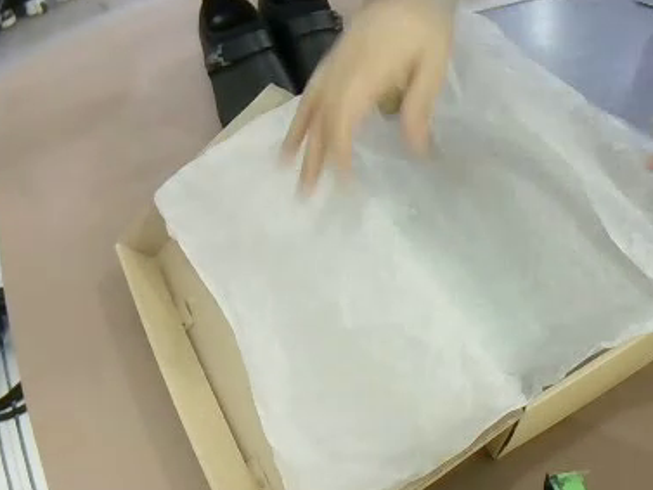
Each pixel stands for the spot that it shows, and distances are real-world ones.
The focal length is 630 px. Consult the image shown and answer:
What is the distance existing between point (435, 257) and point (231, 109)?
33.3cm

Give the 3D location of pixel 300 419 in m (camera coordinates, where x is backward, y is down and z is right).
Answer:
(-0.434, 0.124, -0.020)

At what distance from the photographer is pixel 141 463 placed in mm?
484

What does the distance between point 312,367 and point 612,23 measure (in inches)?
95.66

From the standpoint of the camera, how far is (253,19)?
692mm

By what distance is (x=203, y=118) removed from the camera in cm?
71.9

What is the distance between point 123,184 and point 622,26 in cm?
232.5

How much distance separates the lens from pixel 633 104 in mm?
1993

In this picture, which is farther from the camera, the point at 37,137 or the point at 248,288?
the point at 37,137

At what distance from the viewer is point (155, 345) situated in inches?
19.68

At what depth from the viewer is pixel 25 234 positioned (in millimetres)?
645

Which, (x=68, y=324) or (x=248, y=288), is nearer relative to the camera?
(x=248, y=288)

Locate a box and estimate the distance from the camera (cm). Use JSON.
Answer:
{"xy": [198, 402], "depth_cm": 48.9}

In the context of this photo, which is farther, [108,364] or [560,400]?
[108,364]

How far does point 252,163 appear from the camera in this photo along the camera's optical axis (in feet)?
1.75

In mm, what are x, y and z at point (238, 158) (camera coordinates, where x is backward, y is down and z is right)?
(-539, -75, -77)

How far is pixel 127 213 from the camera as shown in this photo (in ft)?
2.12

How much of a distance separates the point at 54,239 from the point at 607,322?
54.4cm
